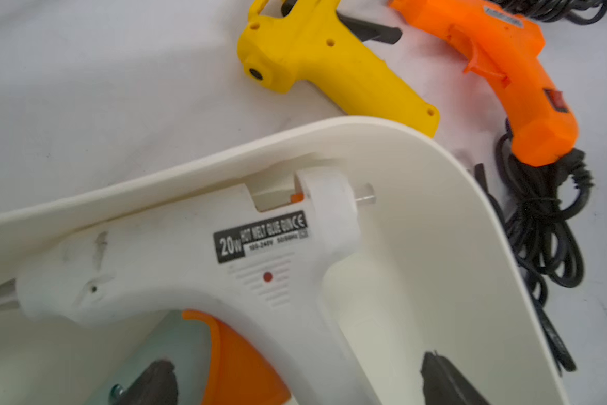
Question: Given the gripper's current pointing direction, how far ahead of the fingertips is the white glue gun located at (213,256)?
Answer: About 19mm

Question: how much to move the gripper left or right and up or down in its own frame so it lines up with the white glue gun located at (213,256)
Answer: Left: 22mm, up: 22mm

